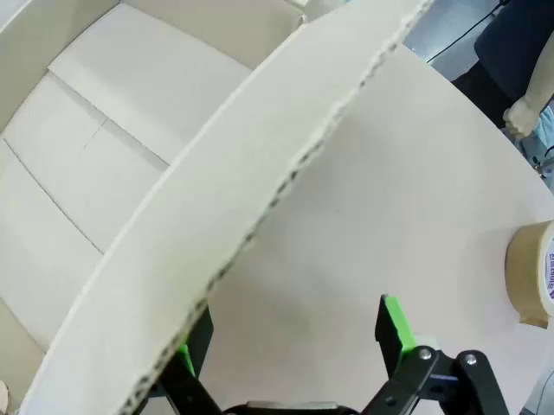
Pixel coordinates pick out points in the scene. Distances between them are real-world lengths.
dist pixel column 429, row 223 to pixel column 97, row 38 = 0.41 m.
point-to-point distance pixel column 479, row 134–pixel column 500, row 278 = 0.17 m.
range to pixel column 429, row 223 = 0.27 m.
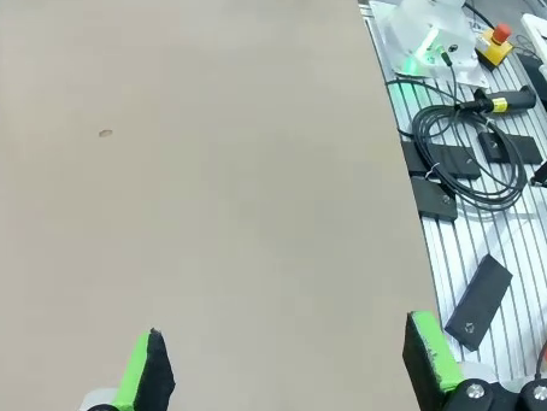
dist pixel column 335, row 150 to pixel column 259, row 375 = 0.27 m.
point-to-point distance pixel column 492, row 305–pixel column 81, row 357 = 0.55 m.
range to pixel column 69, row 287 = 0.37 m.
